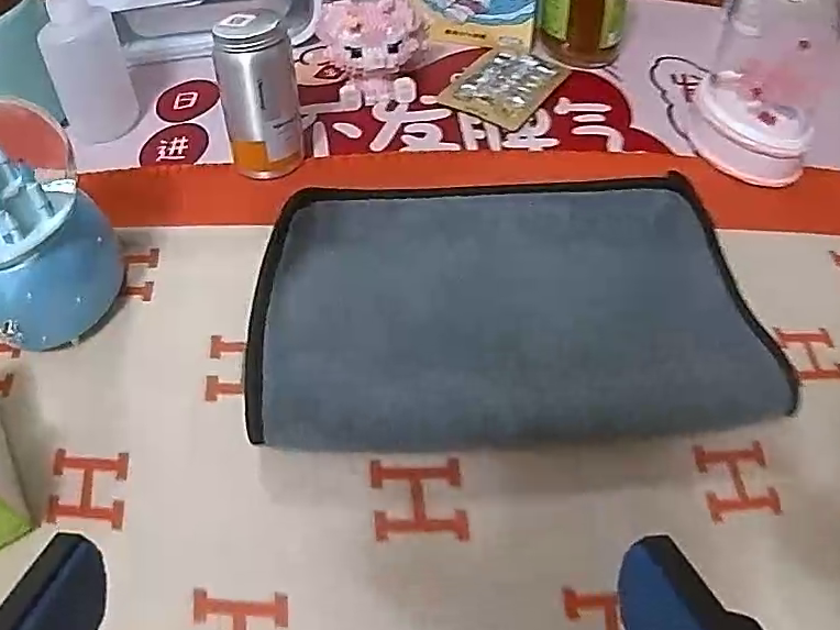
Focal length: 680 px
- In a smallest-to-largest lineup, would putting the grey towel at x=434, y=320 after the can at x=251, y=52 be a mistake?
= no
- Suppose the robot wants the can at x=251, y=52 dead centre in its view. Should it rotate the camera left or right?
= left
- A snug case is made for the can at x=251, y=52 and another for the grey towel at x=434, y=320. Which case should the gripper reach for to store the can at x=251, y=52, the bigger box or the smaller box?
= the smaller box
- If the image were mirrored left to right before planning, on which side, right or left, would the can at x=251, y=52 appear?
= right
